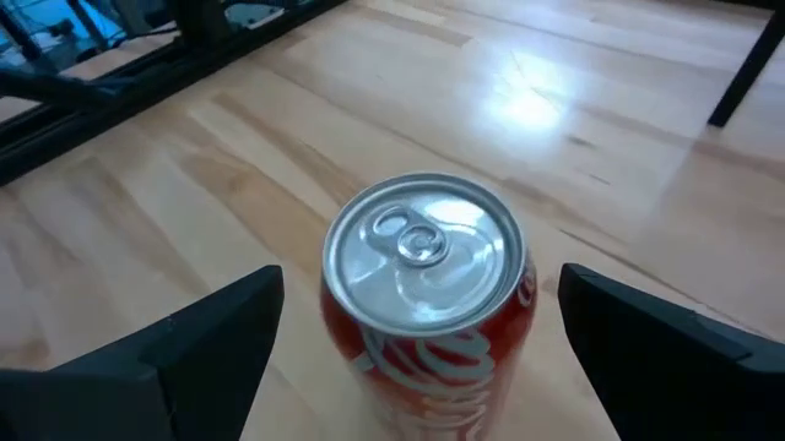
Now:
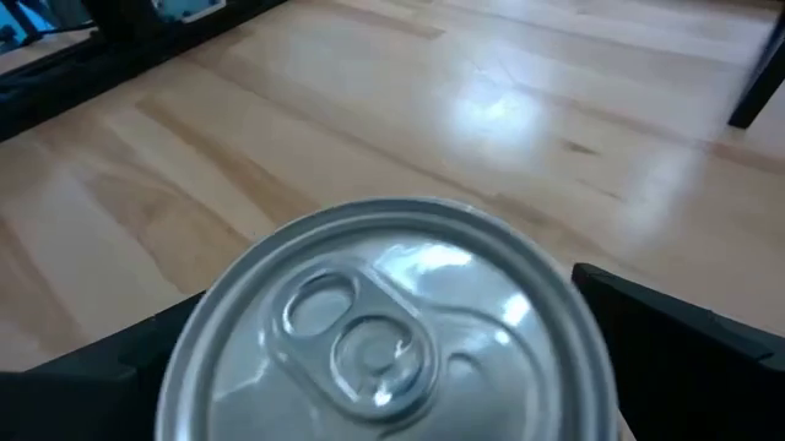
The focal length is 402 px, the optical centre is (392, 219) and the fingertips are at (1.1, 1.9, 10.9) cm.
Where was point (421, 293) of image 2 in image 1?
[442, 218]
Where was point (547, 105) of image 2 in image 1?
[557, 105]
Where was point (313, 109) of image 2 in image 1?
[358, 105]
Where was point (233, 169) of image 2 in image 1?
[297, 154]
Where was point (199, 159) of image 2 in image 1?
[269, 145]
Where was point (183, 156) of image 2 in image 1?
[256, 141]
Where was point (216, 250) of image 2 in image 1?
[288, 215]
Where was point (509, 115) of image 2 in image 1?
[523, 113]
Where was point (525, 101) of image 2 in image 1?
[538, 101]
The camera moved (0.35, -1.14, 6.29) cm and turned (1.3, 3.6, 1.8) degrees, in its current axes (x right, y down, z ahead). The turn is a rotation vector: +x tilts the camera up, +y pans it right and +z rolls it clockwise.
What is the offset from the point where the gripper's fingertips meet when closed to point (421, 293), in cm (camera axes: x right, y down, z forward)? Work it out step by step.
Same point in image 1: (442, 218)
Lens distortion: small
Without the rotation = (442, 218) rotated by (-1.3, -3.6, -1.8) degrees = (417, 226)
Disparity in y = 226 - 293 = -67 px
Pixels from centre = 226 - 219 = 7 px
Depth = (focal length × move down - pixels from centre × move ahead) / disparity = (402 × (-1.14) - 7 × 6.29) / (-67) = (-458.28 - 44.03) / (-67) = -502.31 / (-67) = 7.5 cm
Right of the camera = (x - centre x) × depth / focal length = (421 - 392) × 7.5 / 402 = 0.5 cm
Down from the camera = (y - centre y) × depth / focal length = (293 - 219) × 7.5 / 402 = 1.4 cm
From the fingertips = (right, down, depth) - fingertips = (0.5, 1.4, 7.5) - (1.1, 1.9, 10.9) = (-0.6, -0.5, -3.4) cm
Is that point where the fingertips would close? maybe
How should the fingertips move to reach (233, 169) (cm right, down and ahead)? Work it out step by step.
Same point in image 1: (297, 154)
Lens distortion: small
Without the rotation = (297, 154) rotated by (-1.3, -3.6, -1.8) degrees = (268, 166)
Disparity in x = 268 - 233 = 35 px
Pixels from centre = 268 - 392 = -124 px
Depth = (focal length × move right - pixels from centre × move ahead) / disparity = (402 × 0.35 - (-124) × 6.29) / 35 = (140.7 - (-779.96)) / 35 = 920.66 / 35 = 26.3 cm
Right of the camera = (x - centre x) × depth / focal length = (233 - 392) × 26.3 / 402 = -10.4 cm
Down from the camera = (y - centre y) × depth / focal length = (169 - 219) × 26.3 / 402 = -3.3 cm
From the fingertips = (right, down, depth) - fingertips = (-10.4, -3.3, 26.3) - (1.1, 1.9, 10.9) = (-11.5, -5.2, 15.4) cm
Is that point where the fingertips would close? no
